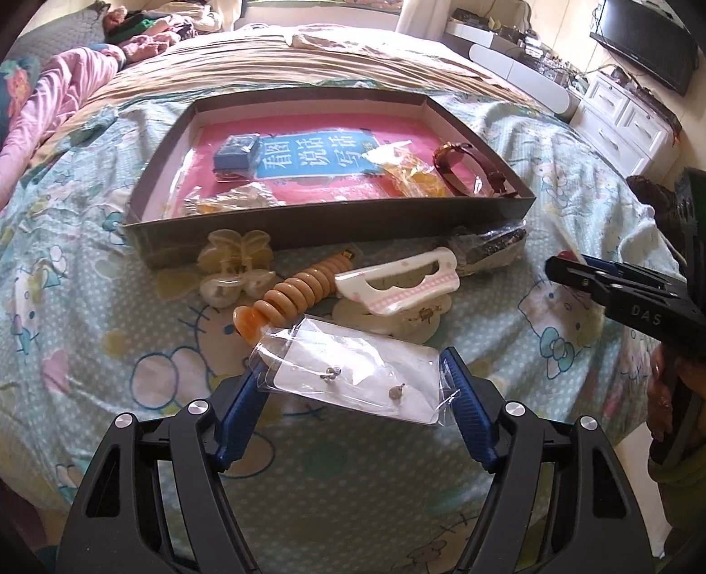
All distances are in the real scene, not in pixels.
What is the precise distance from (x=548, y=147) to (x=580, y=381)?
0.437m

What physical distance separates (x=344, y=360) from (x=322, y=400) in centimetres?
1.8

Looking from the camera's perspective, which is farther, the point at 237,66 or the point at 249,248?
the point at 237,66

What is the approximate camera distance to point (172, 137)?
0.630 ft

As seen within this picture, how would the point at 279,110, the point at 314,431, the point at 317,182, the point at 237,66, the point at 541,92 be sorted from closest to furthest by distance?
the point at 314,431 < the point at 317,182 < the point at 279,110 < the point at 237,66 < the point at 541,92

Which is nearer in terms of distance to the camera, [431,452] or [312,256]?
[431,452]

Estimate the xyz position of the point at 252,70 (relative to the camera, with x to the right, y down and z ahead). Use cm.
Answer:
(-21.2, -45.3, 42.5)

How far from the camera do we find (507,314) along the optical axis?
0.530 ft

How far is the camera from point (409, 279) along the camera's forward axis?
0.471ft

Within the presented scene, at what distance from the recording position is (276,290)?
0.414 ft

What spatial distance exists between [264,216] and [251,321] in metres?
0.060

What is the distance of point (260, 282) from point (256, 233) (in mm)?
27

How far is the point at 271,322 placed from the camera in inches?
4.57

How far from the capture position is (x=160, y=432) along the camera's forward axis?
6.3 cm

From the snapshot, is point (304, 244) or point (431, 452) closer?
point (431, 452)

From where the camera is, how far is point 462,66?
27.03 inches

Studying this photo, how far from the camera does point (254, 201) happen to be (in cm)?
16.0

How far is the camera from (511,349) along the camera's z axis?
0.147 metres

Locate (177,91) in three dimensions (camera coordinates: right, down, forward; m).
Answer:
(-0.338, -0.373, 0.355)

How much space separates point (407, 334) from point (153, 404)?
135 mm

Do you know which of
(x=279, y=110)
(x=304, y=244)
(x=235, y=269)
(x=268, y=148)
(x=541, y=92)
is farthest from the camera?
(x=541, y=92)

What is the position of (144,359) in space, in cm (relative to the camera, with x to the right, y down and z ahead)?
(-11.2, 3.9, 11.6)

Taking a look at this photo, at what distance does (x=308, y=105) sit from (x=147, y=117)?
24.3cm
